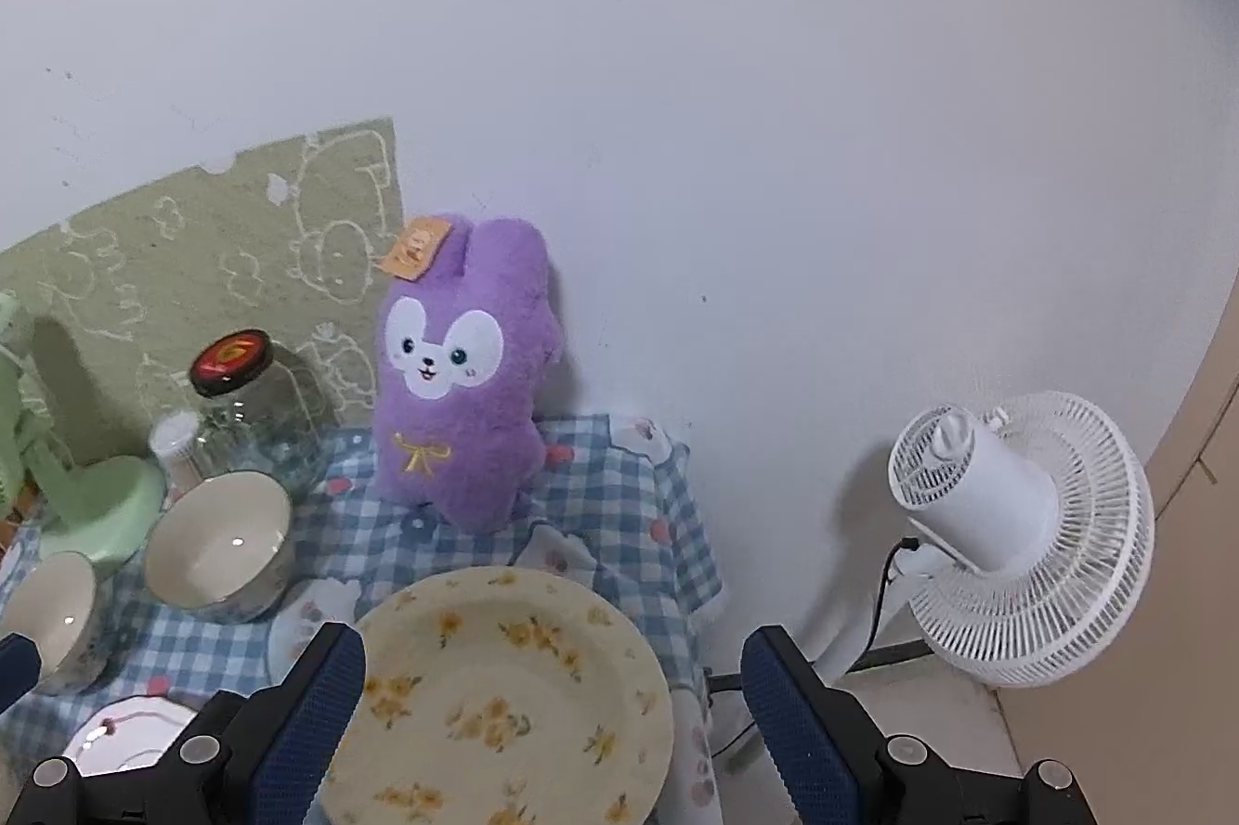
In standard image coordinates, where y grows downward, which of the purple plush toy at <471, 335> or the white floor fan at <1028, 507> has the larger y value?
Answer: the white floor fan
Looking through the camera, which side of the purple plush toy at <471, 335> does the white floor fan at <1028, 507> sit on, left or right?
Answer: right
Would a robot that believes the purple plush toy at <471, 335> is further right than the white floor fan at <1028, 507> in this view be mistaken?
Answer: yes
